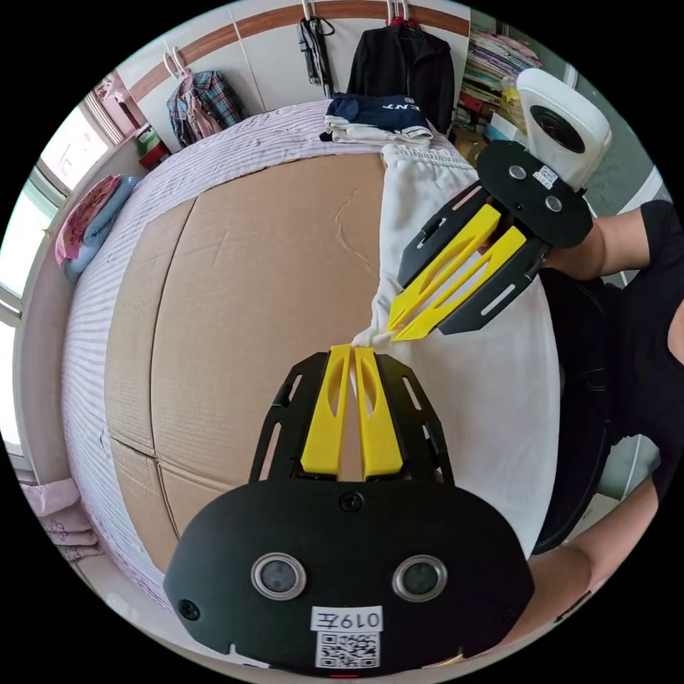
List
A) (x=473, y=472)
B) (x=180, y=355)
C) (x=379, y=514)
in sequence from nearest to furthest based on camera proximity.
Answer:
(x=379, y=514) → (x=473, y=472) → (x=180, y=355)

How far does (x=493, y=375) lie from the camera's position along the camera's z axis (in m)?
0.29

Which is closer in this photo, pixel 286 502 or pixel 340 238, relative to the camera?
pixel 286 502

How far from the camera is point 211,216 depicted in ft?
1.35

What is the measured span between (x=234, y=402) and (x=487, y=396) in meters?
0.44

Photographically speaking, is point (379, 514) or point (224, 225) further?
point (224, 225)

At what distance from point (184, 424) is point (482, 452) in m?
0.57

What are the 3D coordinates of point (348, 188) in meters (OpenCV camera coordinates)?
(0.009, -0.359, 0.369)

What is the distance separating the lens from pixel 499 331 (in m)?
0.30

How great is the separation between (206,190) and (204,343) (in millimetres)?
550

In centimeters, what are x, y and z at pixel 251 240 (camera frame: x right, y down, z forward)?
(-20.3, -23.4, 37.4)

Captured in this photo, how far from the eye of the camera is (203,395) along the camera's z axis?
32.7 cm

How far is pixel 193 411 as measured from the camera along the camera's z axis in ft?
1.06

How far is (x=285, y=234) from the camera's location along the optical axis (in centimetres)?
36.4

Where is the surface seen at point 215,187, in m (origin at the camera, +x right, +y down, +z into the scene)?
(-0.414, -0.515, 0.439)

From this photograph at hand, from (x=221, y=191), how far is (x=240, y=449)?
0.70 metres

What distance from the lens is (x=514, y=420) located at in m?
0.27

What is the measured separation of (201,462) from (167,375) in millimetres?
203

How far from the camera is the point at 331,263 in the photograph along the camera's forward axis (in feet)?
1.12

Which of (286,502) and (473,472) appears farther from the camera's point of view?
(473,472)

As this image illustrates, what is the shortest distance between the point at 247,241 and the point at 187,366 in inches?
11.61

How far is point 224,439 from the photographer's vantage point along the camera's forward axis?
31.0 cm

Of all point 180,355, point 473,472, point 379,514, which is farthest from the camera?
point 180,355
